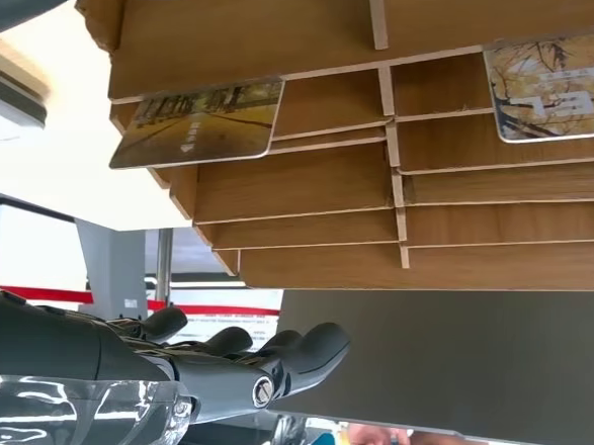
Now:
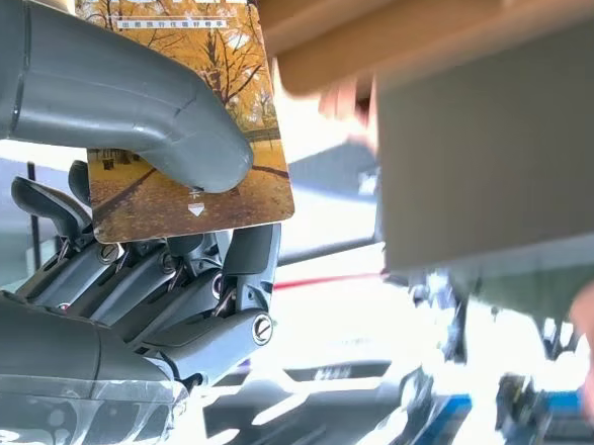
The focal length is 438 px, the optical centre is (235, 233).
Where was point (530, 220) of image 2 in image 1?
[365, 399]
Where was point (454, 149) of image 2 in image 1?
[329, 321]
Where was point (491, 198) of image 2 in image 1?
[344, 371]
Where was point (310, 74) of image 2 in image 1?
[229, 254]
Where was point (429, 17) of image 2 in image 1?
[322, 253]
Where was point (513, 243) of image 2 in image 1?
[350, 412]
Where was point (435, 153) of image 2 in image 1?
[315, 318]
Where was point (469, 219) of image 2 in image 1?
[325, 382]
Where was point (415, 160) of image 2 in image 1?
[300, 318]
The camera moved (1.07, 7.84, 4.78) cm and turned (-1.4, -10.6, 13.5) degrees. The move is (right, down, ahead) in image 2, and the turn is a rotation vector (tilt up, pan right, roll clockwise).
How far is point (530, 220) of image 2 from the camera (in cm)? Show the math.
In image 1: (365, 399)
Lens distortion: small
With the camera's turn undone = (365, 399) rotated by (1.4, 10.6, -13.5) degrees = (495, 353)
Parallax in y = 353 - 220 = 133 px
Pixels from centre = 353 - 233 = 120 px
Depth = (focal length × move down - pixels from centre × move ahead) / parallax = (438 × 7.84 - 120 × 4.78) / 133 = (3433.92 - 573.6) / 133 = 2860.32 / 133 = 21.5 cm
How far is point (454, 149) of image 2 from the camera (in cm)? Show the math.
In image 1: (329, 321)
Lens distortion: small
With the camera's turn undone = (329, 321) rotated by (1.4, 10.6, -13.5) degrees = (435, 280)
Parallax in y = 280 - 149 = 131 px
Pixels from centre = 280 - 233 = 47 px
Depth = (focal length × move down - pixels from centre × move ahead) / parallax = (438 × 7.84 - 47 × 4.78) / 131 = (3433.92 - 224.66) / 131 = 3209.26 / 131 = 24.5 cm
